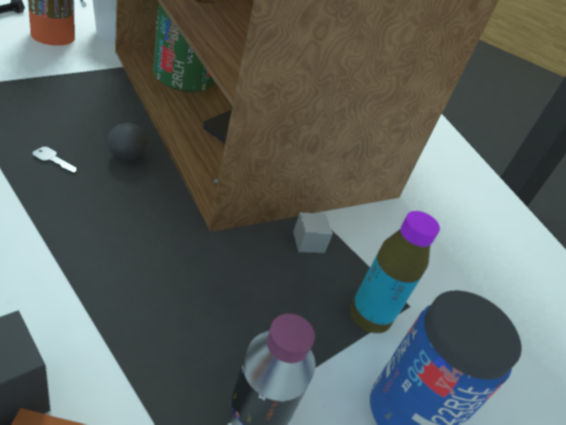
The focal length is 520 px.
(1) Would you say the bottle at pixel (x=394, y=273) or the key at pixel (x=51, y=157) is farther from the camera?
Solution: key
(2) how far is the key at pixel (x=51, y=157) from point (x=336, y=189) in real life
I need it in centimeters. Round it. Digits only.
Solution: 32
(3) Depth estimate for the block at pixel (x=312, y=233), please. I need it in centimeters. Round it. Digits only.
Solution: 54
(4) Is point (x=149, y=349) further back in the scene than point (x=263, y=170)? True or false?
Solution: False
